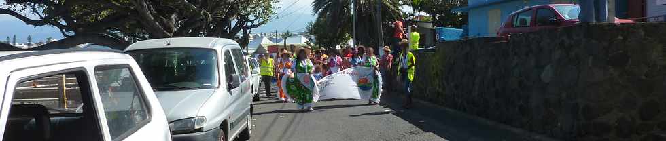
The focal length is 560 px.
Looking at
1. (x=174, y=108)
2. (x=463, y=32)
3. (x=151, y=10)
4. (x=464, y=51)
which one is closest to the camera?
(x=174, y=108)

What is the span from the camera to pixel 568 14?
10625mm

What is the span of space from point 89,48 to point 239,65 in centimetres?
512

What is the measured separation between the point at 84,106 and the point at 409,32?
13118 millimetres

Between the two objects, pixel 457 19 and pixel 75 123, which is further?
pixel 457 19

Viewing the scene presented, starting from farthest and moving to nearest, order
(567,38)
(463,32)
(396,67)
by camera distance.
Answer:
(463,32)
(396,67)
(567,38)

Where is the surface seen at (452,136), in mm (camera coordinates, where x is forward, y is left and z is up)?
(7754, -1672, -924)

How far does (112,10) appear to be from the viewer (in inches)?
920

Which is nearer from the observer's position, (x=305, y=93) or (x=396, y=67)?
(x=305, y=93)

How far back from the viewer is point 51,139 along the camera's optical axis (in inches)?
107

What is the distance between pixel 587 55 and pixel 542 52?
955mm

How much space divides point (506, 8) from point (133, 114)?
70.9 feet

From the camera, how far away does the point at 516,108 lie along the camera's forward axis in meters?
7.73

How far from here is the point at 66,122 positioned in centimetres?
290

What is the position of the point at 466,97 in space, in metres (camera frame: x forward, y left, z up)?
(9.60, -2.31, -0.48)

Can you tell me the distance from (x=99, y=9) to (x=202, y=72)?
17.0 m

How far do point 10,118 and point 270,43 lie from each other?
250 ft

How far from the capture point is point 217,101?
5.83 meters

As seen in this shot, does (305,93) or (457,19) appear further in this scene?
(457,19)

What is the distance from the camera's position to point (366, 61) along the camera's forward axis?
479 inches

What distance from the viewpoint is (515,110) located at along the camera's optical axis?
25.5 ft

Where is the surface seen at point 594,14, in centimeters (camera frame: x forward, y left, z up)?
(671, -316, 68)

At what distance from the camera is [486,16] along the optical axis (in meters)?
25.2
